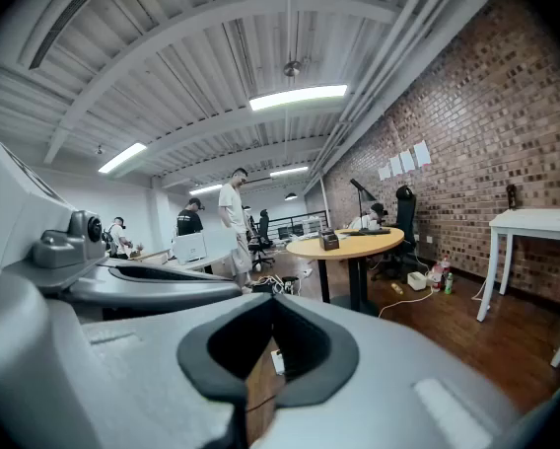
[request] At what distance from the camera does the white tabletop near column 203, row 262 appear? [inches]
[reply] That's 47.8 inches.
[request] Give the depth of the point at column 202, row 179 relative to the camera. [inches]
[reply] It's about 183.8 inches away.
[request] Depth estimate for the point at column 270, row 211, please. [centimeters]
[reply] Roughly 547.9 centimeters.
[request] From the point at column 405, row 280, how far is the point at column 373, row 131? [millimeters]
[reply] roughly 2592 millimeters
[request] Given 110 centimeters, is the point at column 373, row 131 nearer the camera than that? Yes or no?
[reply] No.
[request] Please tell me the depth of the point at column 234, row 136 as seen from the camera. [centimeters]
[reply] Around 304.9 centimeters.
